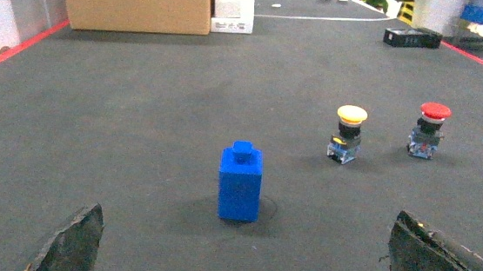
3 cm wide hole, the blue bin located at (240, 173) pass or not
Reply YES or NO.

NO

